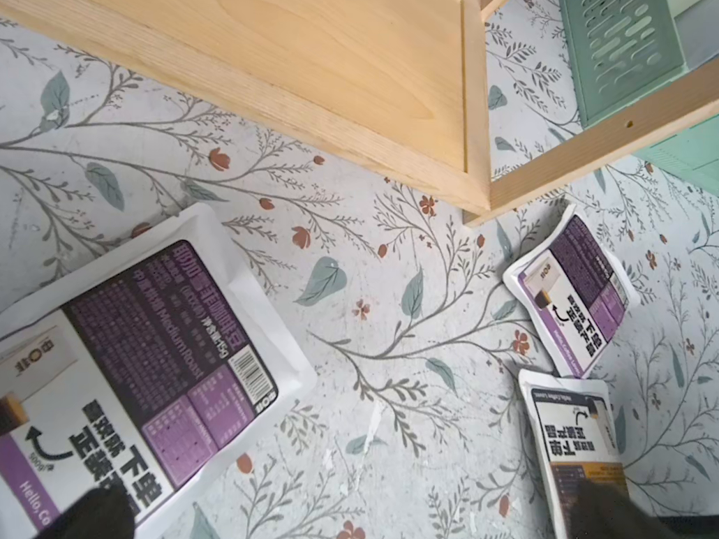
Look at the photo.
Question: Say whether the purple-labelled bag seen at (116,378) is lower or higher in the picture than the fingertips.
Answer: higher

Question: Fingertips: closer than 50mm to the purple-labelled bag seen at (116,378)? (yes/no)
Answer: no

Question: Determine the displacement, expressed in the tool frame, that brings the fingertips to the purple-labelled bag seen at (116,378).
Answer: 86mm left, 35mm down and 75mm forward

